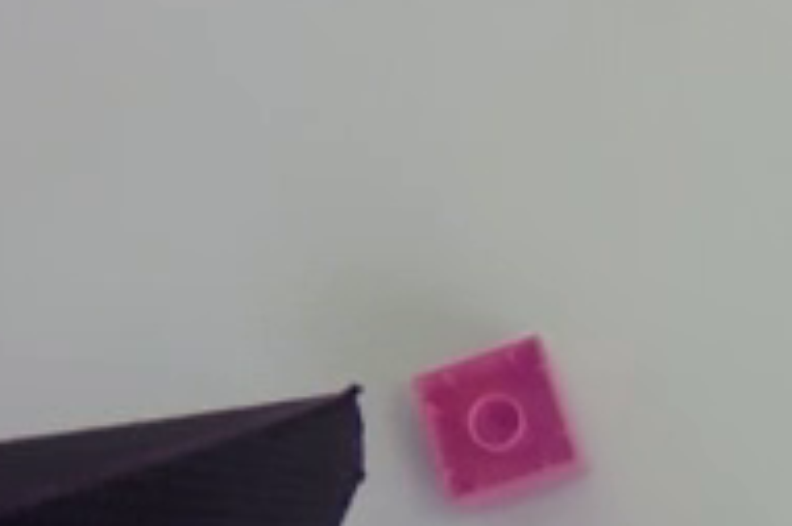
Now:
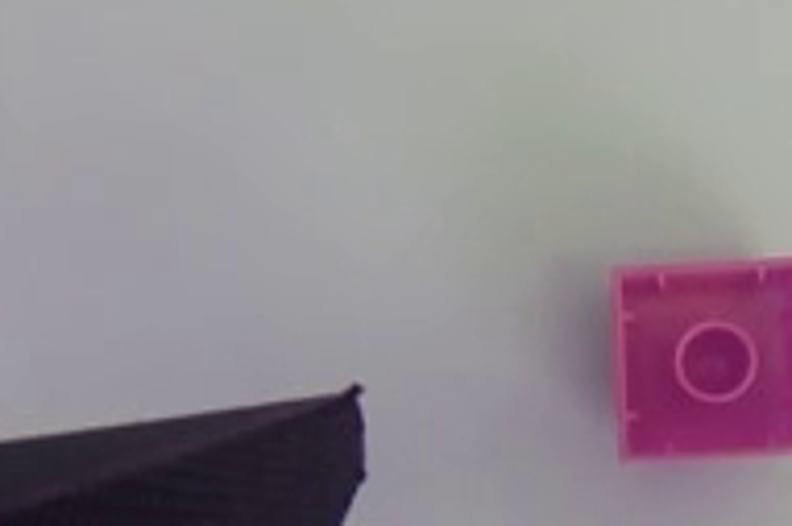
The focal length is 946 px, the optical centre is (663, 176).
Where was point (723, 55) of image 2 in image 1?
[470, 223]
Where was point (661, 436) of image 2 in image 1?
[473, 481]
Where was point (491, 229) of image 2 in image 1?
[340, 386]
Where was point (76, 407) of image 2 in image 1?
out of view
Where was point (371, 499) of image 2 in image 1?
out of view
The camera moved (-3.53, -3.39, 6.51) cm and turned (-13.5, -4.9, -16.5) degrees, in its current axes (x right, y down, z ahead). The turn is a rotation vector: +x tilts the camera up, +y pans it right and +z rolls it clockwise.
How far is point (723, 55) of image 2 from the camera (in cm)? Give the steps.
Match in image 1: (470, 223)
Lens distortion: small
Corrected for the turn = (470, 223) rotated by (13.5, 4.9, 16.5) degrees = (576, -44)
Parallax in x = 576 - 723 = -147 px
Pixels from centre = 576 - 663 = -87 px
Depth = (focal length · move right - pixels from centre · move ahead) / parallax = (946 · (-3.53) - (-87) · 6.51) / (-147) = (-3339.38 - (-566.37)) / (-147) = -2773.01 / (-147) = 18.9 cm
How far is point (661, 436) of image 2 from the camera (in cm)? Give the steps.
Match in image 1: (473, 481)
Lens distortion: too large to triangulate
Depth by eye ≈ 14.7 cm
